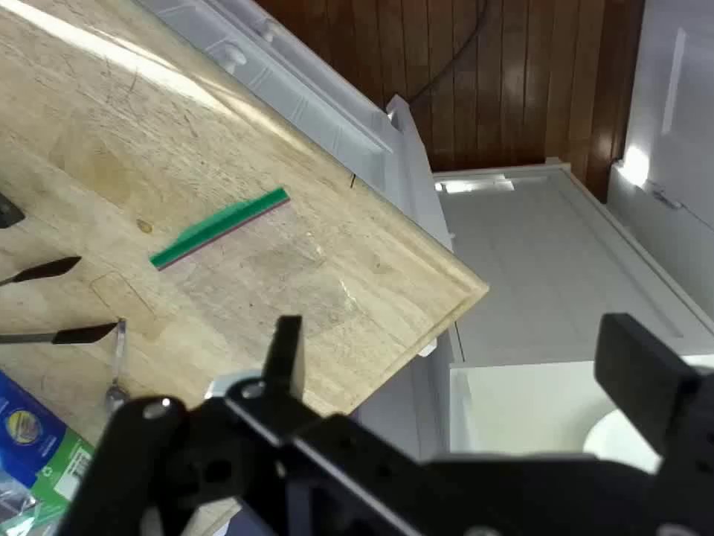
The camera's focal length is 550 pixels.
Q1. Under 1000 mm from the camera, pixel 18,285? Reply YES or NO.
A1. YES

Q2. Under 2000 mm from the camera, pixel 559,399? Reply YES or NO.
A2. YES

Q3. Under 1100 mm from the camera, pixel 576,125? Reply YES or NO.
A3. NO

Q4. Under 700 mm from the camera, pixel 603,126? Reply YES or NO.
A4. NO

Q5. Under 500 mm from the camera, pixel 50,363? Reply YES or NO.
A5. NO

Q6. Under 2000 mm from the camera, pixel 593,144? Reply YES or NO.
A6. YES

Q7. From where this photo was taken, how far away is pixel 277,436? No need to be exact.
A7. about 97 mm

